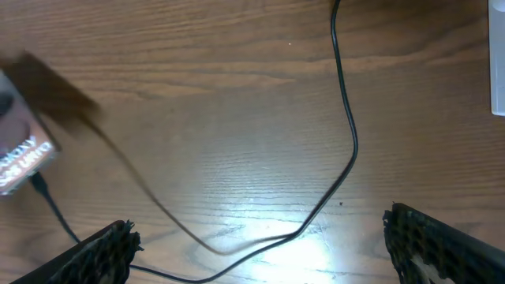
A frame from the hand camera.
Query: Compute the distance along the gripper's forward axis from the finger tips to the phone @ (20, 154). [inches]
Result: roughly 7.3 inches
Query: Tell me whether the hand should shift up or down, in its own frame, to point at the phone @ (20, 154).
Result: down
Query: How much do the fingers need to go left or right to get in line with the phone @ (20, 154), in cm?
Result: 26.6 centimeters left
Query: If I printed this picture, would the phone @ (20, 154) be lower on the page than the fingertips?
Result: no
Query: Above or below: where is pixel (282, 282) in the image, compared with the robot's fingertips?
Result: below
